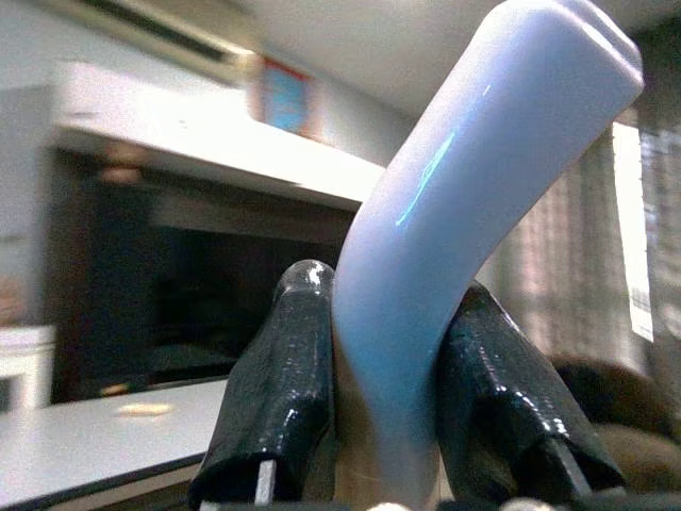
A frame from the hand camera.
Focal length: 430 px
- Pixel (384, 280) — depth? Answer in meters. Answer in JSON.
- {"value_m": 0.067}
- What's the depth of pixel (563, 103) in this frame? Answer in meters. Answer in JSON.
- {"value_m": 0.063}
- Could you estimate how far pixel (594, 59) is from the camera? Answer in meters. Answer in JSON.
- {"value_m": 0.062}
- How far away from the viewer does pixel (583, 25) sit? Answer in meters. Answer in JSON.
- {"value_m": 0.062}
